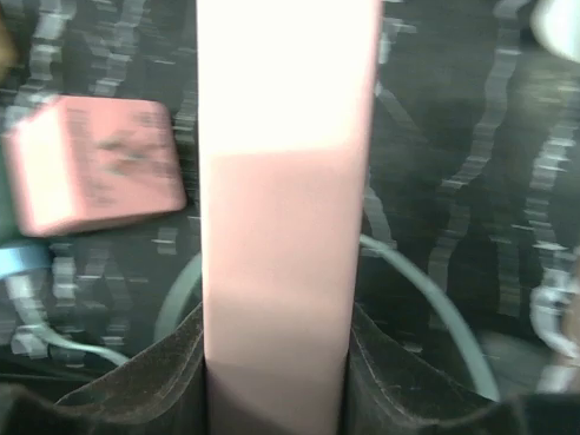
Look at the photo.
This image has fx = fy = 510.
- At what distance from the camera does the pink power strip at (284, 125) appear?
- 86 mm
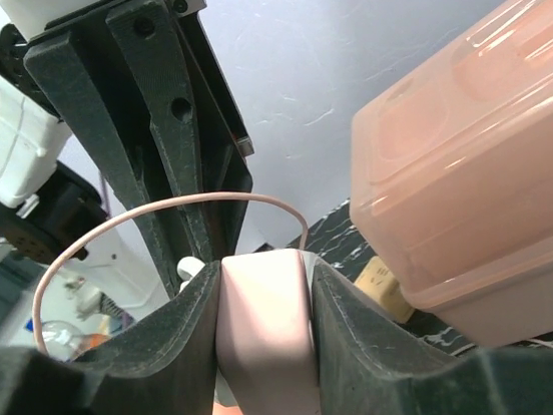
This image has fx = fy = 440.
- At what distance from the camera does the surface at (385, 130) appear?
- 374 mm
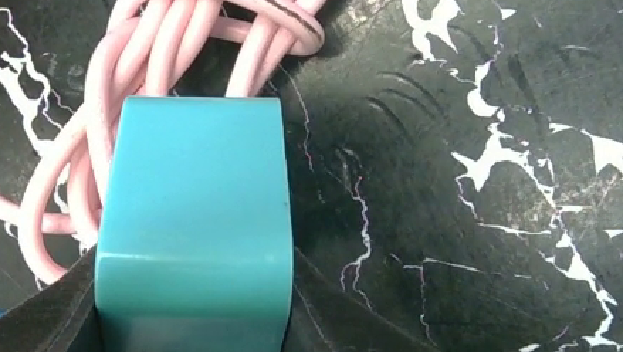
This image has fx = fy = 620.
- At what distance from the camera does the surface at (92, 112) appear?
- 167 mm
